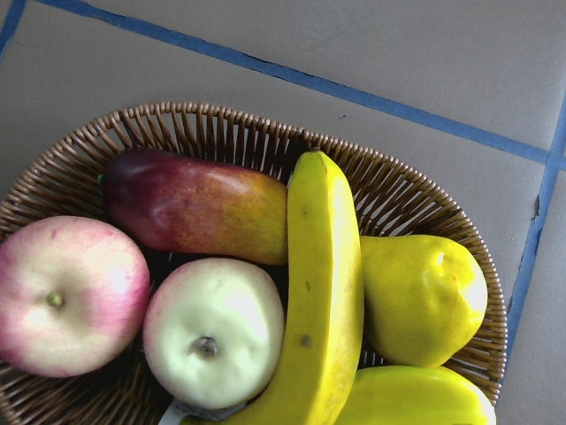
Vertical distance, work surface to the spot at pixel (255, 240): 6 cm
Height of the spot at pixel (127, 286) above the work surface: 7 cm
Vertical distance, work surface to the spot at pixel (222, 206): 6 cm
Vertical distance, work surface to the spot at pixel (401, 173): 4 cm
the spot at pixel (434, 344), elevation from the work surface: 8 cm
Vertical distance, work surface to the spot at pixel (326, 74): 0 cm
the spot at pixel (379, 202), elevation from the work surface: 3 cm
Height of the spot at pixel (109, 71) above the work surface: 0 cm
